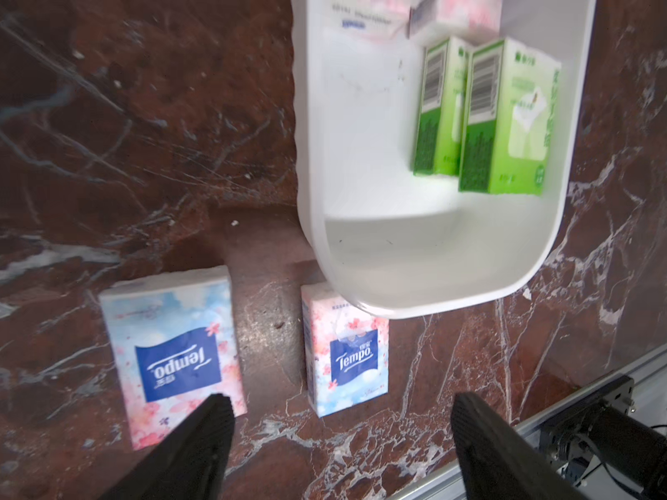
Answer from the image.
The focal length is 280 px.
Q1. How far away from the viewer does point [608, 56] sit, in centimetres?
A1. 26.4 cm

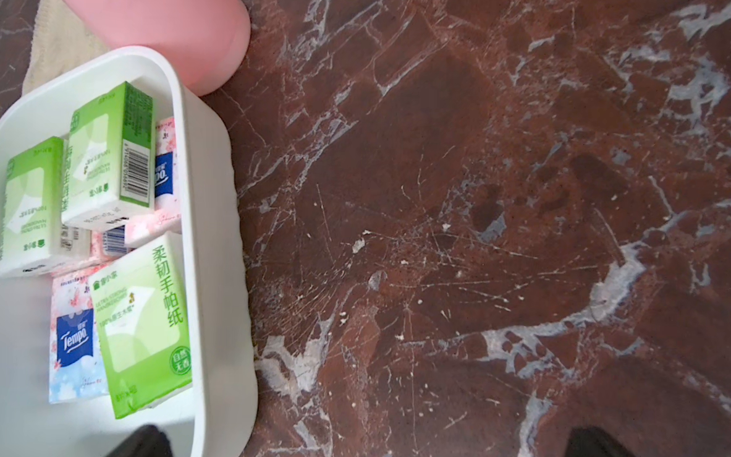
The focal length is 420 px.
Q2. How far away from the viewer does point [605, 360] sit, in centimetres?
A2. 20.0 cm

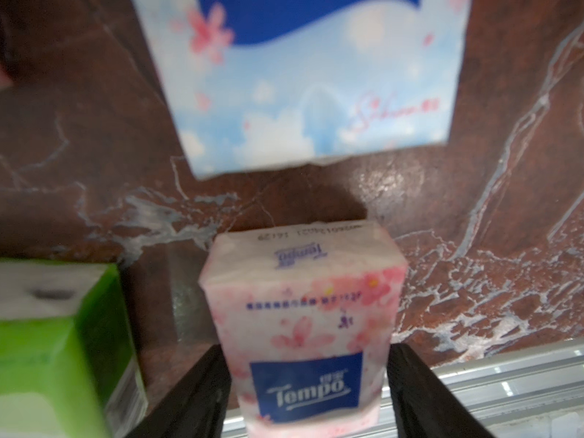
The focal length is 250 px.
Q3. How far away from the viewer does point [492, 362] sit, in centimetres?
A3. 13.1 cm

